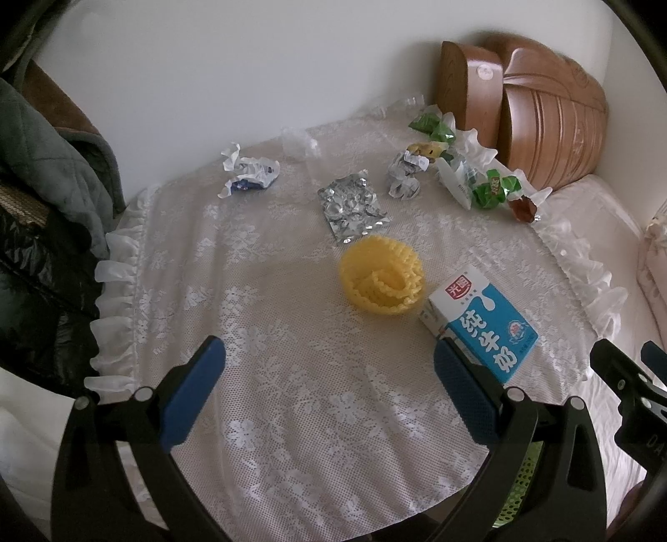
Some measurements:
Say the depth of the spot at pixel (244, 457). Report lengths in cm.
18.0
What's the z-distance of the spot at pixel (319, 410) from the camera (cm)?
20.4
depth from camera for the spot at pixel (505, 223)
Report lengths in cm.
29.1
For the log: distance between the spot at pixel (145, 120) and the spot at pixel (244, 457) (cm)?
51.0
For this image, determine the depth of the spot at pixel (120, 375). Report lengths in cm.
22.1
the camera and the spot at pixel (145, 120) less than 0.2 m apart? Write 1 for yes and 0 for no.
0
